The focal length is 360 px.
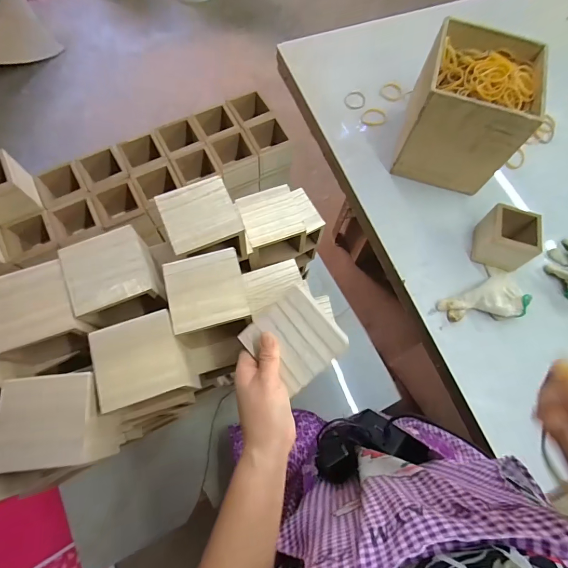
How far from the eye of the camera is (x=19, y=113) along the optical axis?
6.022 ft

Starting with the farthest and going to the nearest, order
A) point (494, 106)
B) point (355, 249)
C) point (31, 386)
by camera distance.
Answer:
point (355, 249) → point (494, 106) → point (31, 386)

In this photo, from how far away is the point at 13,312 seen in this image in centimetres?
40.6

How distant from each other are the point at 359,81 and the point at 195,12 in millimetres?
1778

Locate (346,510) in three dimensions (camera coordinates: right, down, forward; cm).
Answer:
(7.0, 25.4, 40.5)

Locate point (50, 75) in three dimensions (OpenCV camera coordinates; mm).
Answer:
(-1266, -1128, 1951)

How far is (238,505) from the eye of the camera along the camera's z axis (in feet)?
1.12

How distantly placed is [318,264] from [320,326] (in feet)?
2.22

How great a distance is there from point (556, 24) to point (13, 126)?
236.5 cm

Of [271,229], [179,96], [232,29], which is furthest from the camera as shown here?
[232,29]

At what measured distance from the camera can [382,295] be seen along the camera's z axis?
5.248 ft

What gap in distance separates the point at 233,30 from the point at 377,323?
6.386 ft

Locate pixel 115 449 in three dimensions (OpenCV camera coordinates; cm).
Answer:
(-20.2, 19.8, 43.1)

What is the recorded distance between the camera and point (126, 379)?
15.33 inches

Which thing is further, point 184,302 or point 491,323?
point 491,323

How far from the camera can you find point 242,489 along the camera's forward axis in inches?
13.57

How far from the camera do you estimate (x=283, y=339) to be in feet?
1.31

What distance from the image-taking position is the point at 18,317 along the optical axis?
1.324ft

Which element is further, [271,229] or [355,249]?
[355,249]

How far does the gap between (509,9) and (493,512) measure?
1.60 meters

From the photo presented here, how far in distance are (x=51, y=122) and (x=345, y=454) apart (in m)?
2.10

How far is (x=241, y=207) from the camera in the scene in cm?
56.8
